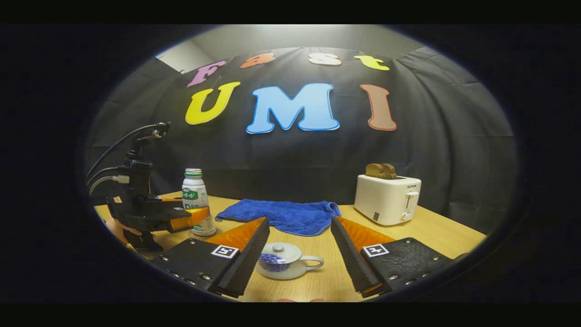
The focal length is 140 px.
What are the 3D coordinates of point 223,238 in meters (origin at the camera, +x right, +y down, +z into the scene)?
(-0.055, 0.059, 0.089)

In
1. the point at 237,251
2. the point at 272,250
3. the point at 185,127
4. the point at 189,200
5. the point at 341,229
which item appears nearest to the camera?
the point at 237,251

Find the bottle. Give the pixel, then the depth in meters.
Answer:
[194,194], 0.218 meters

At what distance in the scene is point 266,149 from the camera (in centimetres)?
48.8

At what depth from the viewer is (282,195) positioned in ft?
1.675

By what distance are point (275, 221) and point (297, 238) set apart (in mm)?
98

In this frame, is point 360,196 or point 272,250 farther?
point 360,196

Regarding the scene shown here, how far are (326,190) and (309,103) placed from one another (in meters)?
0.371

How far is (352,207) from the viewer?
1.486 ft

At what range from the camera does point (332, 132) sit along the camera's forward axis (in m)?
0.447

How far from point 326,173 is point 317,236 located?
0.859 feet

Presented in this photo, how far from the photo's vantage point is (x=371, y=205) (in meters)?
0.329

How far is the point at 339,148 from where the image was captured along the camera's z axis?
0.454 metres

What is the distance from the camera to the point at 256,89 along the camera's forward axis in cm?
45.5

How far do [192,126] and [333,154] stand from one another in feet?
2.327

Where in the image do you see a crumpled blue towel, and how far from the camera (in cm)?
[281, 215], 37.7 cm

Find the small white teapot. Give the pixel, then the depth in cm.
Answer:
(283, 262), 12.9 cm

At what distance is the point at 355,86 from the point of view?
0.400m

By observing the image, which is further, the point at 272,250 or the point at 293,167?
the point at 293,167

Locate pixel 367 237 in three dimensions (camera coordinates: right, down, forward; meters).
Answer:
(0.063, 0.058, 0.087)

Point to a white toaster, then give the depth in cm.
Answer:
[386,200], 26.4 cm

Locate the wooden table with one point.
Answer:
[435, 236]
